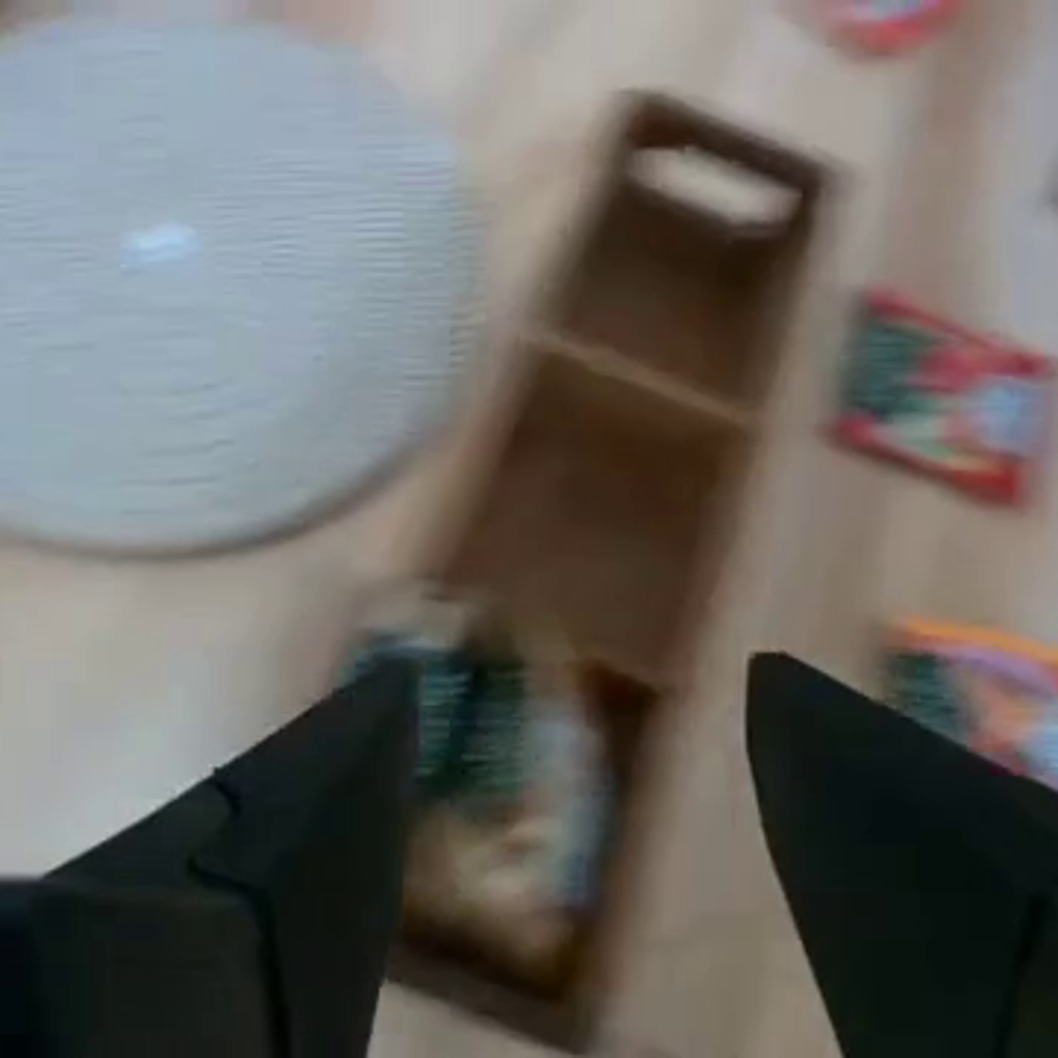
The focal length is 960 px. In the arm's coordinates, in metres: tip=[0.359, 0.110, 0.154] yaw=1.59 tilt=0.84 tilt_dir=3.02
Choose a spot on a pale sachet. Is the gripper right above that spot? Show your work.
Pale sachet: pixel (498, 771)
Where the gripper would land: (489, 833)
Gap right in the image ≈ 0.002 m
Gap up in the image ≈ 0.012 m
Image right, in the arm's axes = (cos(yaw), sin(yaw)) = (cos(1.59), sin(1.59)) = (-0.019, 1.000)
Image up, in the arm's axes = (-sin(yaw), cos(yaw)) = (-1.000, -0.019)
Move = gap right * image right + gap up * image up = 0.002 * (-0.019, 1.000) + 0.012 * (-1.000, -0.019) = (-0.012, 0.002) m
Goal = tip + move = (0.359, 0.110) + (-0.012, 0.002) = (0.347, 0.112) m
Distance to move = sqrt((-0.012)^2 + 0.002^2) = 0.012 m
Lined up (within 0.02 m)? 0.012 < 0.02, so yes
